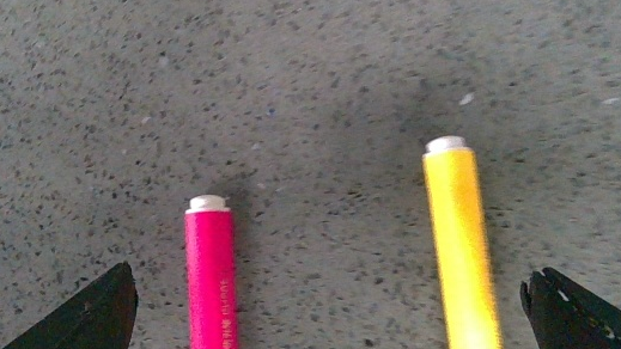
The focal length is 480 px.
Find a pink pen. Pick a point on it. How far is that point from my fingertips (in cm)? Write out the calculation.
Where the fingertips would meet: at (322, 280), depth ≈ 10.0 cm
Pink pen: at (208, 215), depth ≈ 15.8 cm
Forward = object depth - fingertip depth = 15.8 - 10.0 = 5.8 cm
Right of the fingertips ≈ -3.3 cm
Down from the fingertips ≈ -0.8 cm
Total distance = √(forward² + right² + down²) = √(5.8² + (-3.3)² + (-0.8)²) = 6.7 cm
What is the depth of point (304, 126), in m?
0.171
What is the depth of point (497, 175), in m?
0.159
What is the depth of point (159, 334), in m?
0.167
